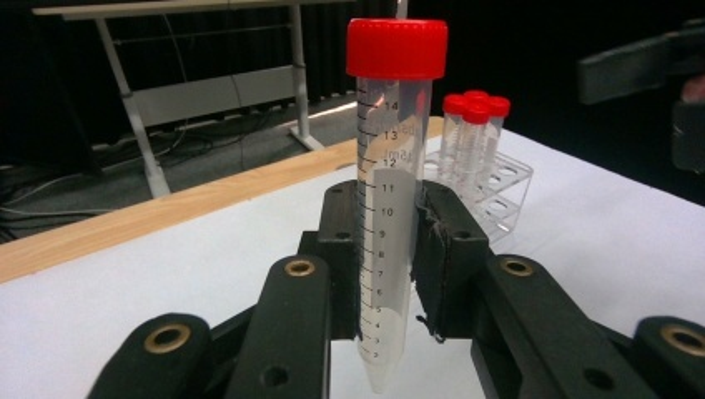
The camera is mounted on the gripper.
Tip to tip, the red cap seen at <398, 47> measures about 1.9 cm.
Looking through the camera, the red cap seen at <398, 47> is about 6.4 cm away.
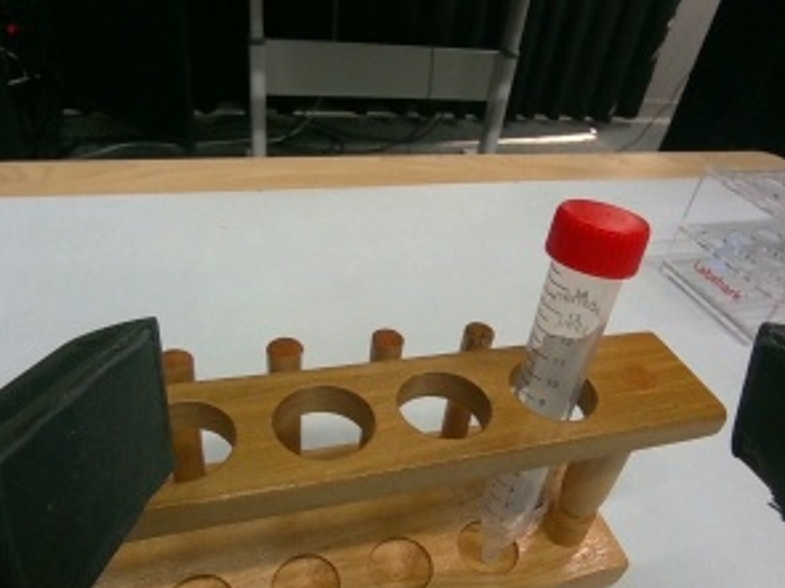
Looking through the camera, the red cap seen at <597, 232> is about 12.1 cm away.
